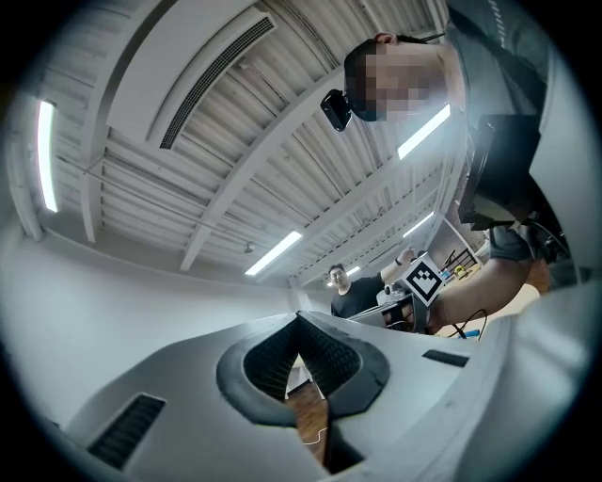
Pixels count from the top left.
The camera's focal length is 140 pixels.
How far does the camera sit from the point at 322,296? A rough figure will do.
=> About 4.7 meters
At what distance from the camera does the point at 297,109 appear? A rough figure will do.
=> About 1.0 meters
Which is further off, the point at 255,242 or the point at 295,125?
=> The point at 255,242
